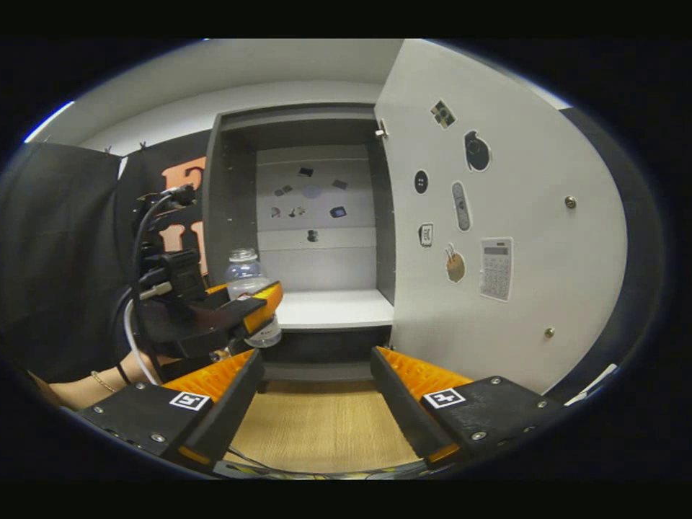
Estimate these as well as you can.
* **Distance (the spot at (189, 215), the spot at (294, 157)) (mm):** 595
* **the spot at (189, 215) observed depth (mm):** 881
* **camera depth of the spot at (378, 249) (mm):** 758
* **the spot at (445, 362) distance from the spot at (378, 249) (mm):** 531
